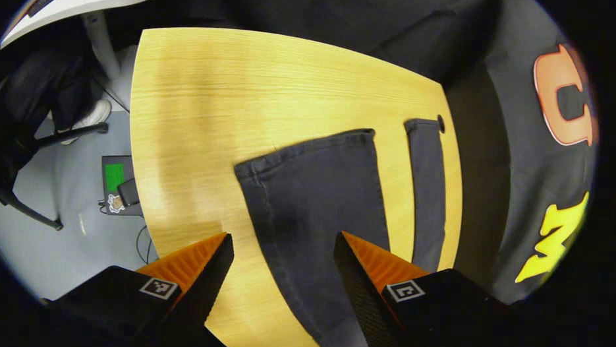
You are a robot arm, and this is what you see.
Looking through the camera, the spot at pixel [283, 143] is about 196 mm away.
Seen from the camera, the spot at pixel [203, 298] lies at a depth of 82 mm.
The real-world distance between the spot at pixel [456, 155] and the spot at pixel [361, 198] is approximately 497 mm.
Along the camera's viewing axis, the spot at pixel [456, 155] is 533 mm out.
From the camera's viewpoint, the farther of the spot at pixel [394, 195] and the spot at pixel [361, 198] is the spot at pixel [394, 195].
